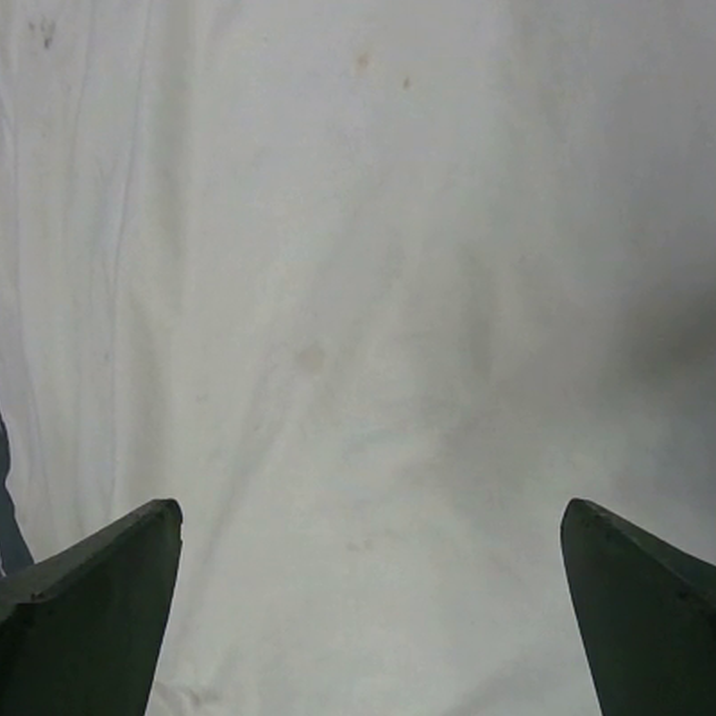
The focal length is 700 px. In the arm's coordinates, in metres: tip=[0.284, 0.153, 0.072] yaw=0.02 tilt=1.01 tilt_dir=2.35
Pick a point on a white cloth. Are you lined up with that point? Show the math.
White cloth: at (380, 274)
Where the gripper would land if lowered straight down: (532, 466)
Gap right in the image ≈ -0.054 m
Gap up in the image ≈ 0.050 m
Image right, in the arm's axes = (cos(yaw), sin(yaw)) = (cos(0.02), sin(0.02)) = (1.000, 0.020)
Image up, in the arm's axes = (-sin(yaw), cos(yaw)) = (-0.020, 1.000)
Move = gap right · image right + gap up · image up = -0.054 · (1.000, 0.020) + 0.050 · (-0.020, 1.000) = (-0.055, 0.049) m
New position = tip + move = (0.284, 0.153) + (-0.055, 0.049) = (0.229, 0.202) m
Length of the move = √((-0.055)² + 0.049²) = 0.074 m
Lined up (within 0.02 m)? 0.074 ≥ 0.02, so no
